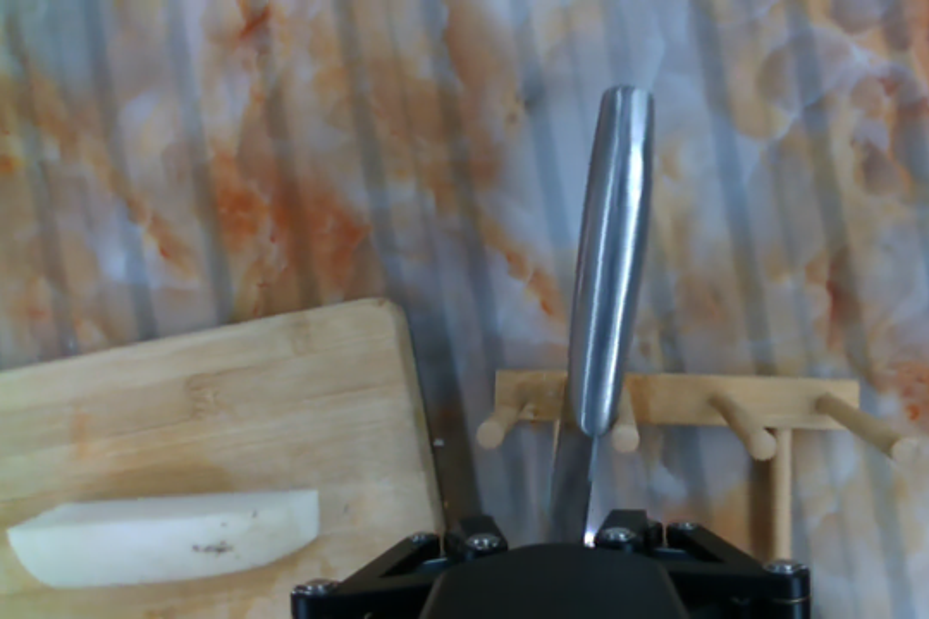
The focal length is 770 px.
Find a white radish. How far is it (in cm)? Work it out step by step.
Location: (169, 539)
Endpoints: (161, 497), (167, 579)
Size in the image = sqrt((167 - 161)**2 + (579 - 497)**2) = 82 px
True size ~ 3.4 cm
Distance = focal length * true size / size in the image = 770 * 3.4 / 82 = 31.9 cm
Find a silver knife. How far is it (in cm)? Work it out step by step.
Location: (616, 191)
Endpoints: (572, 311), (634, 319)
Size in the image = sqrt((634 - 572)**2 + (319 - 311)**2) = 63 px
True size ~ 2.1 cm
Distance = focal length * true size / size in the image = 770 * 2.1 / 63 = 25.7 cm
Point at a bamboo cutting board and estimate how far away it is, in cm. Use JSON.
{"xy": [265, 404], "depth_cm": 34.9}
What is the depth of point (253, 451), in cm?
34.9
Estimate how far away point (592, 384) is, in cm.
26.2
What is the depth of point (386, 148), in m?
0.360
